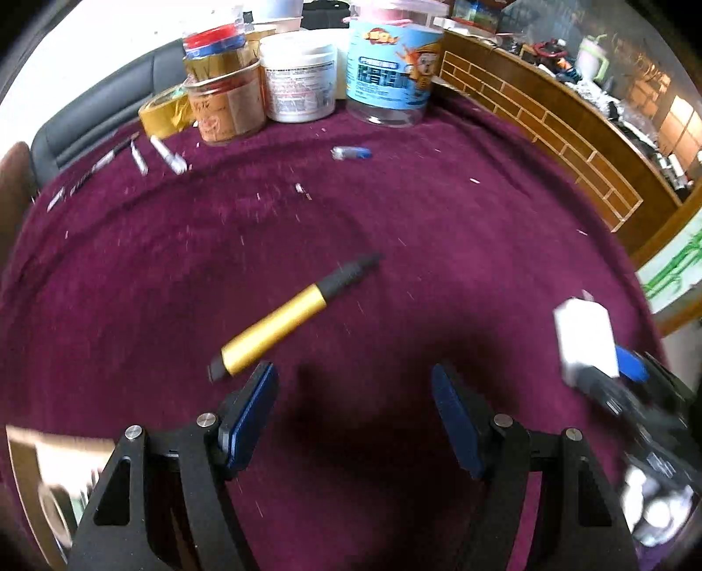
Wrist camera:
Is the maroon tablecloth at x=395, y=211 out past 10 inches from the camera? No
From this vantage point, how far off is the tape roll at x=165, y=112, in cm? About 22.4 centimeters
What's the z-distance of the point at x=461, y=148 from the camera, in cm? About 24.9 centimeters
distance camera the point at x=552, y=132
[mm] About 543 millimeters
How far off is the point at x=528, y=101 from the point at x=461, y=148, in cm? About 71.2 centimeters
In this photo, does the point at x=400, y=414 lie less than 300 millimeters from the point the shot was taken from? Yes
